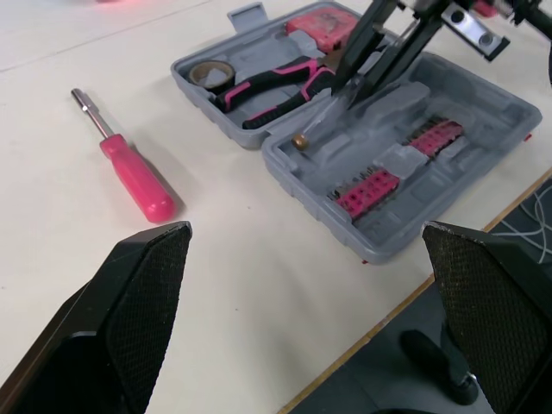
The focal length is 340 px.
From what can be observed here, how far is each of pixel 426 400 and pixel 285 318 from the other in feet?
2.505

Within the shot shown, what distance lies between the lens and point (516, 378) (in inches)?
2.48

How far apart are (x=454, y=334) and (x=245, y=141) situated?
8.01 inches

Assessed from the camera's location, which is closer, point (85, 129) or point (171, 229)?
point (171, 229)

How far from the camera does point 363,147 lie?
256 millimetres

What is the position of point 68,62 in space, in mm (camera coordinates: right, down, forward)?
(-209, -144, 340)

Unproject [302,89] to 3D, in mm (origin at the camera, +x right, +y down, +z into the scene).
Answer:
(22, -97, 282)

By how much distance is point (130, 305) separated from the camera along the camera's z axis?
0.207 ft

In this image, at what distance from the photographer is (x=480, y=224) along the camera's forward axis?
0.749 feet

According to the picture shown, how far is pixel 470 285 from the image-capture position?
0.079 metres

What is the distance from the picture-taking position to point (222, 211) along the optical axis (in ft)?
0.770

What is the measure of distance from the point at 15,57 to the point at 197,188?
0.894 ft

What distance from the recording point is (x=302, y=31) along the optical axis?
33.3cm

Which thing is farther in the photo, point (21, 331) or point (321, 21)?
point (321, 21)

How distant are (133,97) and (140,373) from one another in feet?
0.956

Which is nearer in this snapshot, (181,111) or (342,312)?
(342,312)

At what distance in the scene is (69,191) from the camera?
9.64 inches
